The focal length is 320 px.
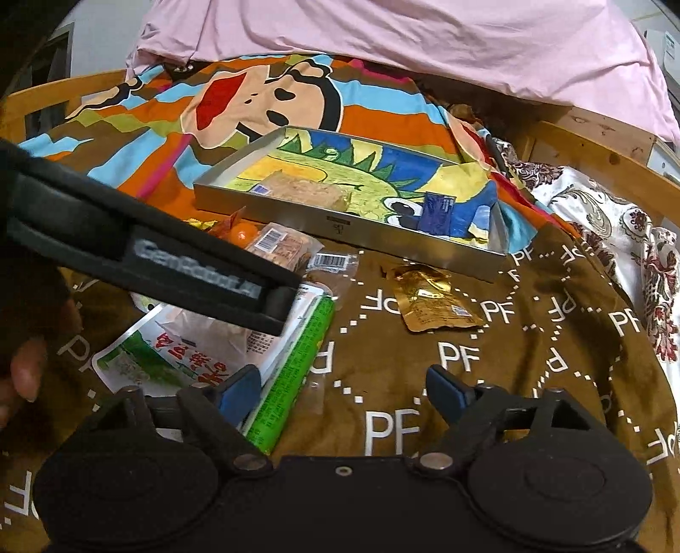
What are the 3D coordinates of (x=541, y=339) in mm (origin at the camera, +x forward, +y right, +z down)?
(204, 148, 34)

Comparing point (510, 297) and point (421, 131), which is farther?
point (421, 131)

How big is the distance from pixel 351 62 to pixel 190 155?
18.14 inches

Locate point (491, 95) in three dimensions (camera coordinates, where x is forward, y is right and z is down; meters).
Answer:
(0.677, 0.405, -0.543)

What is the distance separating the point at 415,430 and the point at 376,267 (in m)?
0.164

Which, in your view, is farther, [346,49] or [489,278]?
[346,49]

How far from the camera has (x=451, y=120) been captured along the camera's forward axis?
1.840 feet

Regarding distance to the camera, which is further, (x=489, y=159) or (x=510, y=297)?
(x=489, y=159)

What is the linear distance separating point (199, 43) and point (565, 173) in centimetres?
95.4

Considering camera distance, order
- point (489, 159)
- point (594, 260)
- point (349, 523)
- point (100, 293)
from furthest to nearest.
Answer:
point (489, 159)
point (594, 260)
point (100, 293)
point (349, 523)

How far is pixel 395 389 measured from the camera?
0.177 meters

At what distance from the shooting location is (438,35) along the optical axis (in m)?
0.519

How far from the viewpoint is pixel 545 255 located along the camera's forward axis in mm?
291

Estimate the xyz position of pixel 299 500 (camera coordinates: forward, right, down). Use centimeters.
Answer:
(4.4, -0.7, 3.4)

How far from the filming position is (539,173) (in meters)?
0.459

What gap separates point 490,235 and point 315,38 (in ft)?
2.124

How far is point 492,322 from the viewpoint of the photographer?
0.749 feet

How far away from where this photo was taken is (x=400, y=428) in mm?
158

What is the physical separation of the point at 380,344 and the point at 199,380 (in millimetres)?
115

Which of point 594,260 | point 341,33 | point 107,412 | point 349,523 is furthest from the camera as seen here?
point 341,33

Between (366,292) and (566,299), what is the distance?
185mm

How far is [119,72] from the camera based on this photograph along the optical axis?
530 millimetres

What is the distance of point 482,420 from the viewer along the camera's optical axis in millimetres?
73
